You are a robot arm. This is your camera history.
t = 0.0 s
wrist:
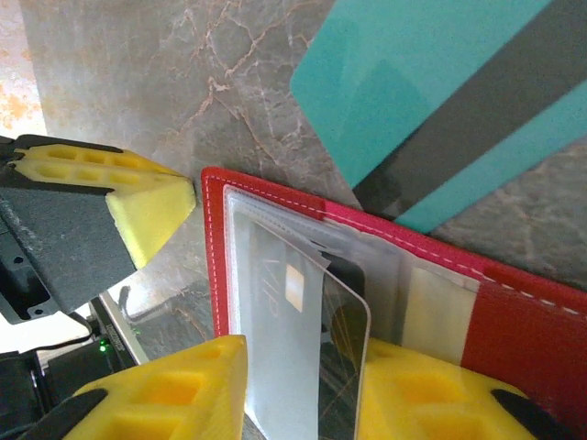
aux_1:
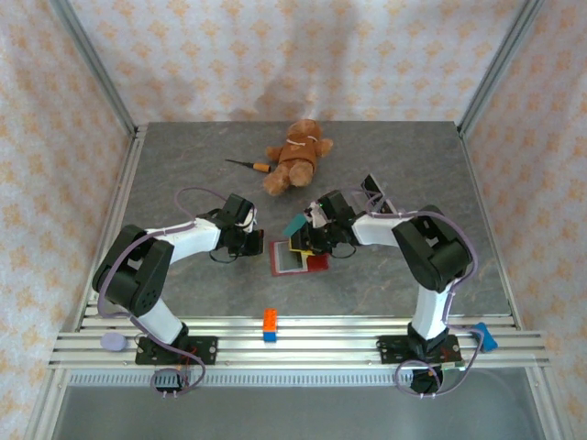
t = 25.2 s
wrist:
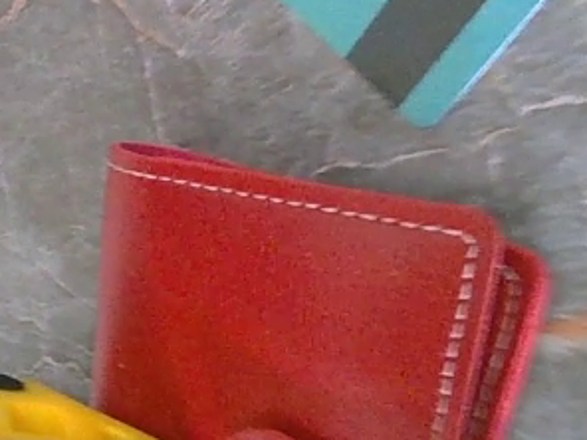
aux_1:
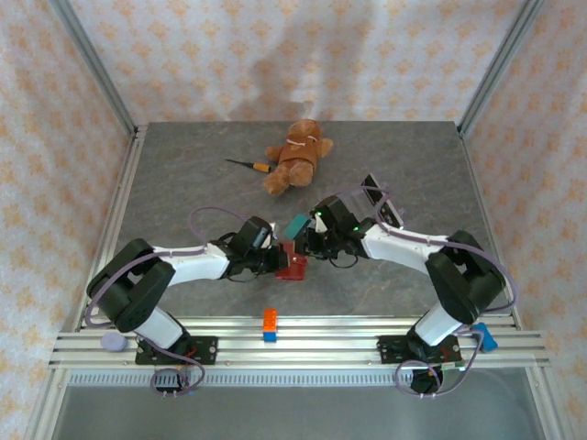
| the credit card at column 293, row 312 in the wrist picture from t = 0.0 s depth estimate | 4.0 in |
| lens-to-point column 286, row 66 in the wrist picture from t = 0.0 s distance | 3.9 in |
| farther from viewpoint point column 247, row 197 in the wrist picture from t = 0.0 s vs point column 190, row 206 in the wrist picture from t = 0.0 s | point column 190, row 206 in the wrist picture from t = 0.0 s |
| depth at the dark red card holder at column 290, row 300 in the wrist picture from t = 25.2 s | 4.9 in |
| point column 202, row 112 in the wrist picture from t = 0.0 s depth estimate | 5.5 in |
